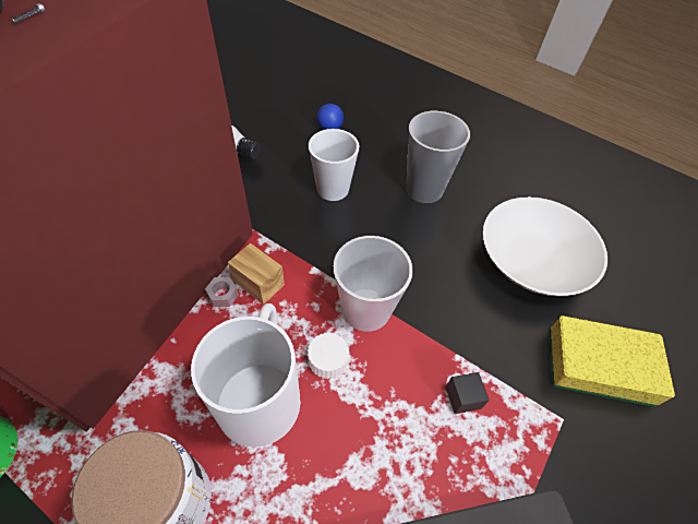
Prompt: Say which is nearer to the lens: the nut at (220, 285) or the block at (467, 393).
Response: the block

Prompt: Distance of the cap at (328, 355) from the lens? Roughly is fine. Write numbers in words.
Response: fifty centimetres

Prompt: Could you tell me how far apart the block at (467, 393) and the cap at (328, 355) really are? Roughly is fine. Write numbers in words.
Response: fifteen centimetres

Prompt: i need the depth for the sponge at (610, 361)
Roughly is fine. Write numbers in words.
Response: fifty centimetres

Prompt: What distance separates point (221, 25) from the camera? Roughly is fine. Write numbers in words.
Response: ninety-two centimetres

